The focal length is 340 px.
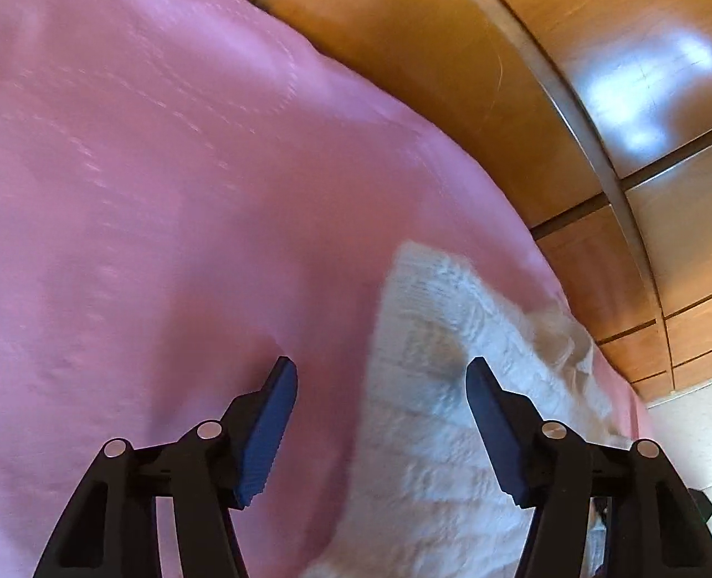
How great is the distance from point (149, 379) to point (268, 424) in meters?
0.040

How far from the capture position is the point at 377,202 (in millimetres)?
186

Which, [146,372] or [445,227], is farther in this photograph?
[445,227]

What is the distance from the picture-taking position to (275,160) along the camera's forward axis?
0.149 m

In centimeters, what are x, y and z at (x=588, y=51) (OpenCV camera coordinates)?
(18.7, -19.7, 18.0)

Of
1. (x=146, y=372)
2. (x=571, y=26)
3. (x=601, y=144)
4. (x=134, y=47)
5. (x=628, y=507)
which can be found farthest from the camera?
(x=601, y=144)

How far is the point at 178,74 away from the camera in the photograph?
12.5 cm

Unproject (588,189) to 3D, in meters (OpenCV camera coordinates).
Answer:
(0.249, -0.107, 0.295)

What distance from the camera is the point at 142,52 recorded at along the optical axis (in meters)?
0.112

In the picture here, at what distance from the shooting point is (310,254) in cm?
14.4

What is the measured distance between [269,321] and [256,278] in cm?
1.7

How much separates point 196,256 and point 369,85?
0.628 feet

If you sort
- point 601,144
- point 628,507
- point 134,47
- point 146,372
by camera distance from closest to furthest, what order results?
point 628,507 < point 146,372 < point 134,47 < point 601,144

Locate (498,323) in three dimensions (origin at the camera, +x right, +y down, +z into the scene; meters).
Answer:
(0.061, 0.015, 0.139)

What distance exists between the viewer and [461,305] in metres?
0.127

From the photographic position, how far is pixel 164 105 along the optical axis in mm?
116

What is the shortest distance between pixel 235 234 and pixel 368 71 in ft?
0.697

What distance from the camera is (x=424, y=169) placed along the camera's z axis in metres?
0.234

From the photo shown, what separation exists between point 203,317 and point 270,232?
1.82 inches

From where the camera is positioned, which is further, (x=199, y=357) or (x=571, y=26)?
(x=571, y=26)

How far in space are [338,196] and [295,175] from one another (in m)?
0.026

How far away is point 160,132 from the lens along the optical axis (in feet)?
0.370

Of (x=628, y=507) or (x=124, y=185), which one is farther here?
(x=124, y=185)
